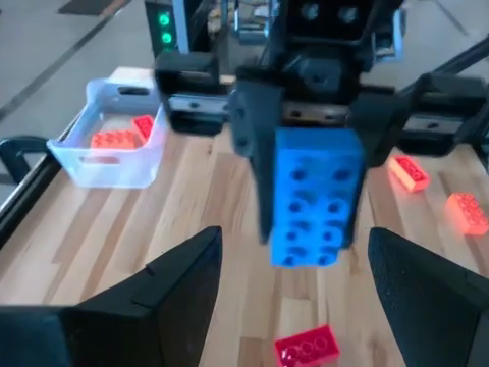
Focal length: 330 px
As a diptych made by cutting this image in two, which panel omits the orange brick near (463,205), left or right?
=> left
If the image were rotated 180 degrees in its own plane, which side of the blue block near (320,153) would the orange brick near (463,205) be on, right or left?
=> left
In 'the blue block near (320,153) is ___ the camera than the orange brick near (463,205)', which phrase, farther from or closer to, would make the sentence right?
=> closer to
Suppose the orange brick near (463,205) and the blue block near (320,153) were aligned directly in front of the lens, one behind the other. Which would be hidden, the blue block near (320,153) or the orange brick near (463,205)?
=> the orange brick
